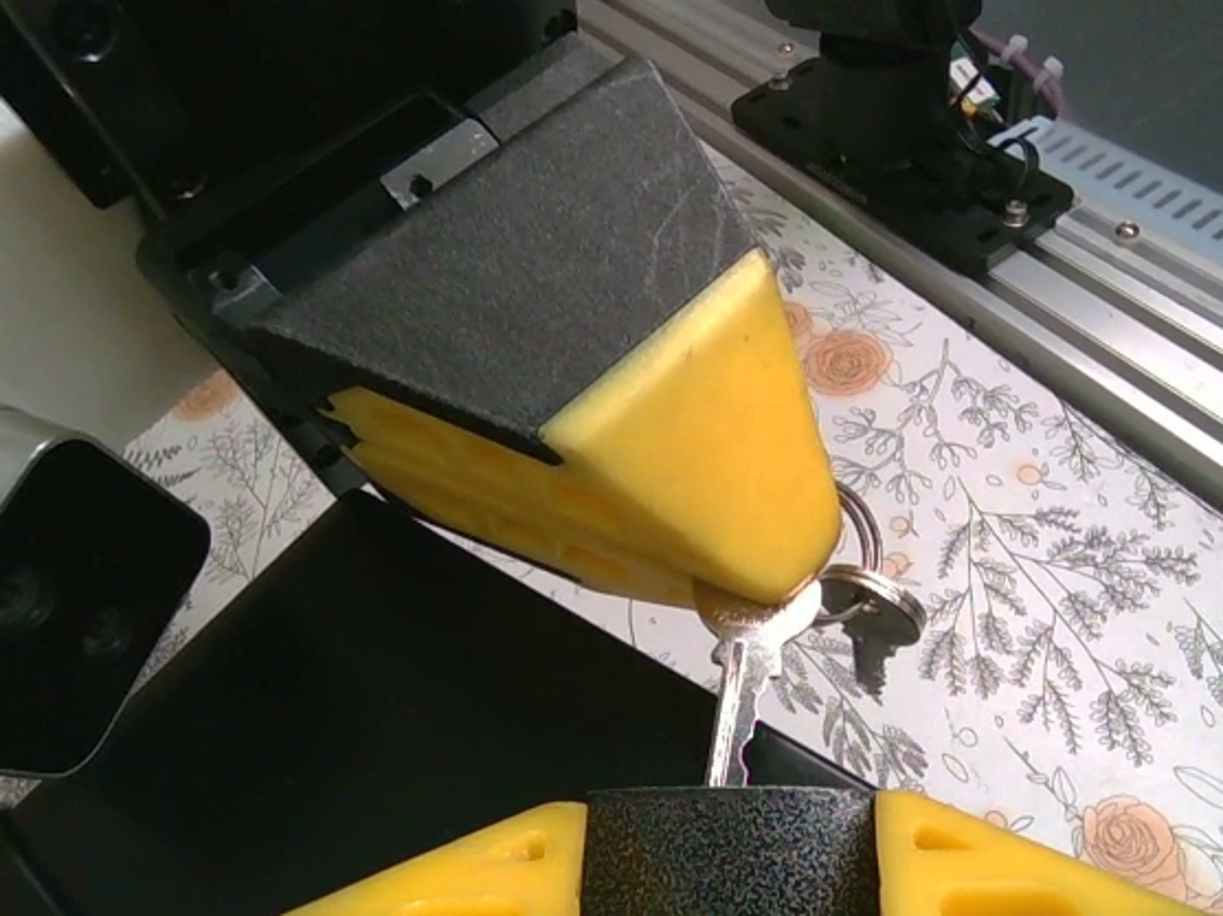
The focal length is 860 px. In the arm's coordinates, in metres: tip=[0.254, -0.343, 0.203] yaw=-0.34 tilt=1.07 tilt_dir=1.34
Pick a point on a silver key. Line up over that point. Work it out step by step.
Silver key: pixel (754, 631)
Spot straight below the gripper: (726, 841)
Offset right in the image ~ 0.004 m
Offset up in the image ~ 0.026 m
Image right, in the arm's axes = (cos(yaw), sin(yaw)) = (cos(-0.34), sin(-0.34)) = (0.943, -0.333)
Image up, in the arm's axes = (-sin(yaw), cos(yaw)) = (0.333, 0.943)
Move = offset right * image right + offset up * image up = 0.004 * (0.943, -0.333) + 0.026 * (0.333, 0.943) = (0.012, 0.023) m
Target = tip + move = (0.254, -0.343) + (0.012, 0.023) = (0.266, -0.320) m
Distance to move = sqrt(0.012**2 + 0.023**2) = 0.026 m
Lined up before the move (within 0.02 m)? 0.026 >= 0.02, so no
